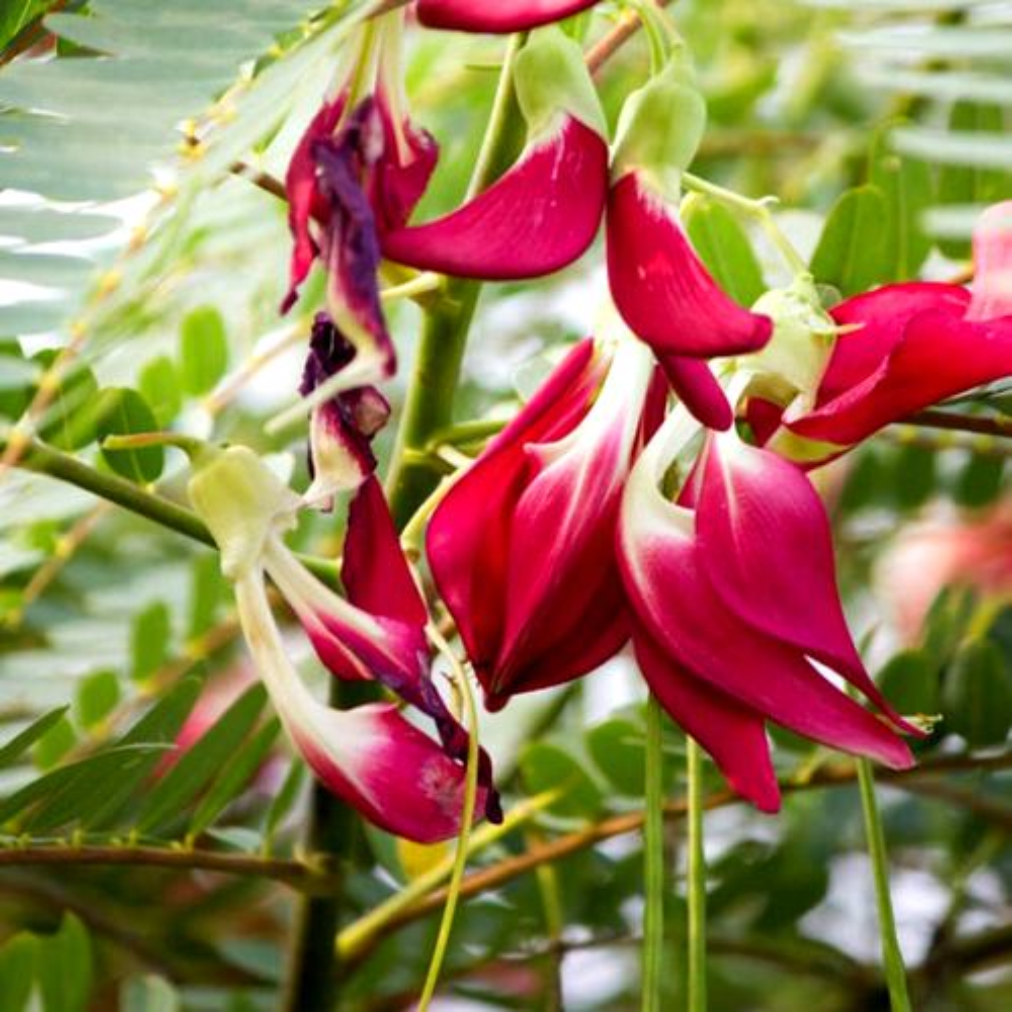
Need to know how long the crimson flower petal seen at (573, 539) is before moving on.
6.0 centimetres
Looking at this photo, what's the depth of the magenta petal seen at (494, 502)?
56.9 centimetres
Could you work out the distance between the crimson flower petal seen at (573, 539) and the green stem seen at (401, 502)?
10.6 centimetres
